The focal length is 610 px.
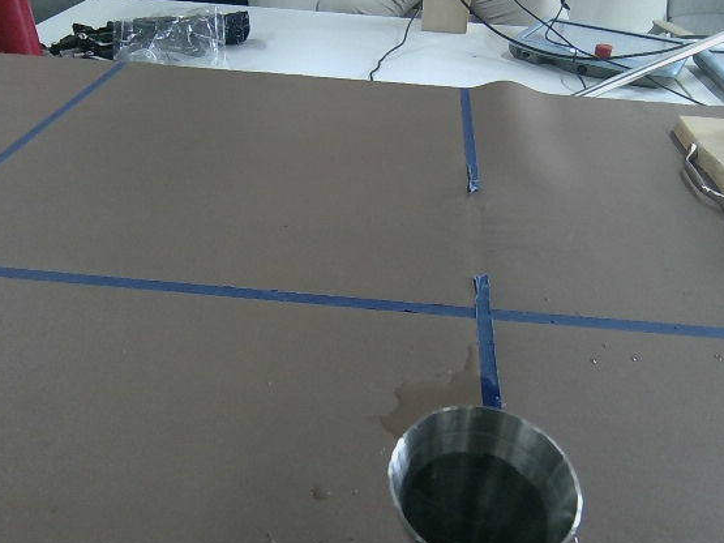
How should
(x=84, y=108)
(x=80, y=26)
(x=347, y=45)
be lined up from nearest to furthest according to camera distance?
1. (x=84, y=108)
2. (x=80, y=26)
3. (x=347, y=45)

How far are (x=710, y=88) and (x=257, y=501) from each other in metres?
1.095

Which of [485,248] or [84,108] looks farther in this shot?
[84,108]

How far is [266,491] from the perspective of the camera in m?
0.277

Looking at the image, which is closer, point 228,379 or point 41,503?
point 41,503

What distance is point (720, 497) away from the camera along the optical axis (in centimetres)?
27.8

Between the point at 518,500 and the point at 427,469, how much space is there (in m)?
0.028

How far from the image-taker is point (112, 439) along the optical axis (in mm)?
299

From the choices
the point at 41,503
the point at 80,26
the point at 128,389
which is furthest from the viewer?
the point at 80,26

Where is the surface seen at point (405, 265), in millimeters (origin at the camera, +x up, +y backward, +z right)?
(4, -421, 30)

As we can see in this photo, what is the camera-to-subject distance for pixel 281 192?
1.628 feet

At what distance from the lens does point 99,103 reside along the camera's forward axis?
24.65 inches

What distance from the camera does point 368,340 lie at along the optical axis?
360mm

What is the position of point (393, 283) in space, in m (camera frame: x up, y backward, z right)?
(-0.008, -0.404, 0.021)

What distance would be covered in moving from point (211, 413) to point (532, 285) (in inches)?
8.79

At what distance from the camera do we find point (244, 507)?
0.890 ft

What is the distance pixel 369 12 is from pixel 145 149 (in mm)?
991

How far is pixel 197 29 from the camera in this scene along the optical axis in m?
0.984

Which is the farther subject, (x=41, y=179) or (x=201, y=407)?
(x=41, y=179)

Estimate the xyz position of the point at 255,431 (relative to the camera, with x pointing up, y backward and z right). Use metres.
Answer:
(-0.080, -0.304, -0.053)

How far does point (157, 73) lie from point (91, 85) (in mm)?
71

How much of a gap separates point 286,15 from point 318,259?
3.410 ft

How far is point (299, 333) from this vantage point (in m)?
0.363
